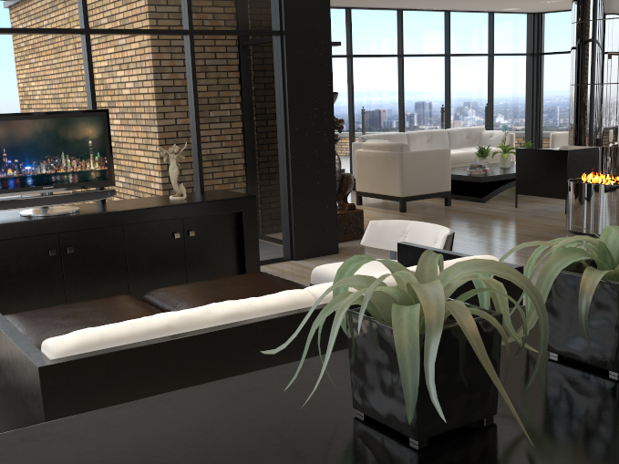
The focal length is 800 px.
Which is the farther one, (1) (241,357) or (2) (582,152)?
(2) (582,152)

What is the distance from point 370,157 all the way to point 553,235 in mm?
3060

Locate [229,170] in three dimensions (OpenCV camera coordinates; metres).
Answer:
(-0.70, -0.54, 7.04)

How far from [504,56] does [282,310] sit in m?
12.2

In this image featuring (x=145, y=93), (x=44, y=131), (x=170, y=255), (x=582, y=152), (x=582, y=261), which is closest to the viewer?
(x=582, y=261)

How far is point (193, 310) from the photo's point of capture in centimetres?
273

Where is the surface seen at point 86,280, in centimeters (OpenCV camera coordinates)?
(-159, 35, 576)

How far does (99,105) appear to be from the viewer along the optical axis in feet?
20.9

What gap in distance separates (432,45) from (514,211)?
4.43m

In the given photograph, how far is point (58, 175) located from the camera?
5.79m

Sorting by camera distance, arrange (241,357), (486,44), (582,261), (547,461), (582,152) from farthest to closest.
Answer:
(486,44) → (582,152) → (241,357) → (582,261) → (547,461)

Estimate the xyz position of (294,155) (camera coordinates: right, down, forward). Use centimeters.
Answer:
(-14, -68, 726)

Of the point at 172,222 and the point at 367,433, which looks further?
the point at 172,222

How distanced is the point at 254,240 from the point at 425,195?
4.34m

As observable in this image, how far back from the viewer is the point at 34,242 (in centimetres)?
554

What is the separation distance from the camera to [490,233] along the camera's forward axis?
8.37 m

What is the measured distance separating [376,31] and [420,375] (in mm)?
12046

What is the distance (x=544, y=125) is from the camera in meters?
14.5

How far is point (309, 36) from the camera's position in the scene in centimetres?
720

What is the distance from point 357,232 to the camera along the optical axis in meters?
8.32

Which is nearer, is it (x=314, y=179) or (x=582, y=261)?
(x=582, y=261)

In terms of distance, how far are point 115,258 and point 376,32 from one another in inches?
308

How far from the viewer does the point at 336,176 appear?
8.23 meters
